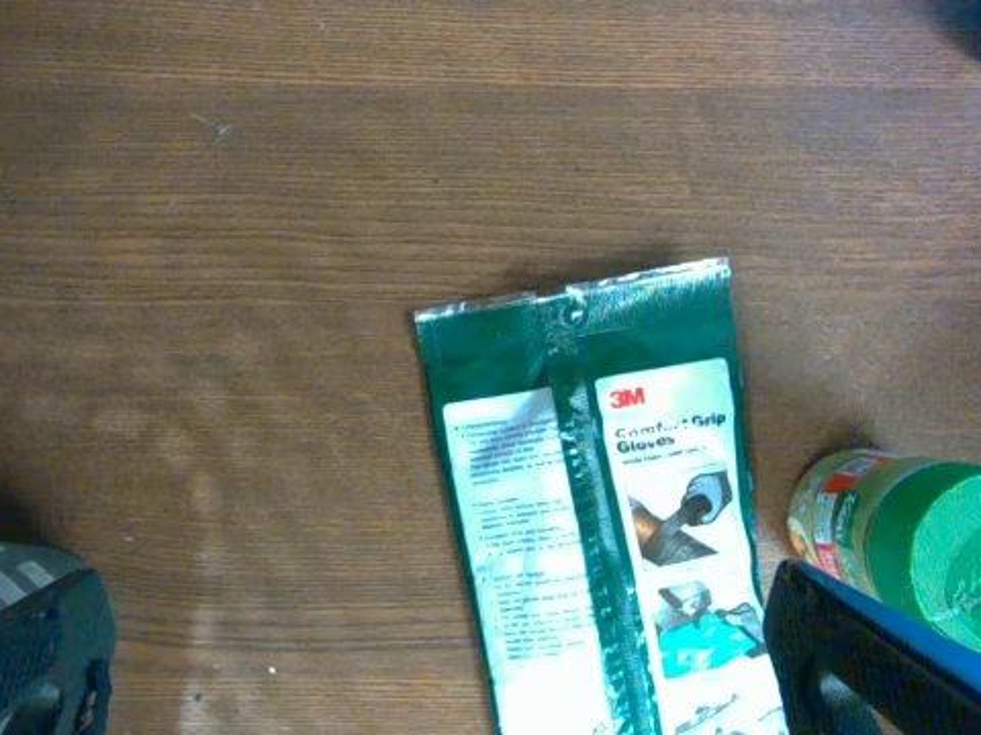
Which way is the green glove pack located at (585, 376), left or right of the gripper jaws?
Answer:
right
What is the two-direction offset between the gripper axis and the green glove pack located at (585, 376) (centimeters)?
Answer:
right: 6.4, down: 6.3
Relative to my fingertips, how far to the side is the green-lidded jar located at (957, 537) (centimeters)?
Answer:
right: 17.9
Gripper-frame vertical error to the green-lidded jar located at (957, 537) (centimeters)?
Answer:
down: 8.1
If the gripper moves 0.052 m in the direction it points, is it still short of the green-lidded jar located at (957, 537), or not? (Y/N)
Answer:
Y
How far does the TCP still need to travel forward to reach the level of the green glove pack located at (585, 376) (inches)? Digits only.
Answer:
7.7
